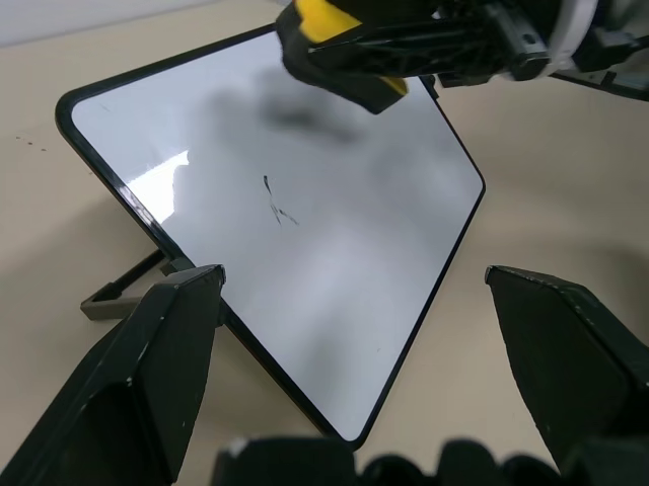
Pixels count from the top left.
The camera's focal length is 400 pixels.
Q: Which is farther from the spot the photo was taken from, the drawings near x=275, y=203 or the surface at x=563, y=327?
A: drawings near x=275, y=203
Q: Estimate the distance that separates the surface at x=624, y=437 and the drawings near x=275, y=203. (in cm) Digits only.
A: 16.4
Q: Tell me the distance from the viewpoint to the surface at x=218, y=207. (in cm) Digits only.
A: 18.0
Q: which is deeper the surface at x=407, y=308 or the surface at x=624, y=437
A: surface at x=407, y=308
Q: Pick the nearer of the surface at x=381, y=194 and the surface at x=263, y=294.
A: surface at x=263, y=294
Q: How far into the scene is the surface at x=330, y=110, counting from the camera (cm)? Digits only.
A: 25.0
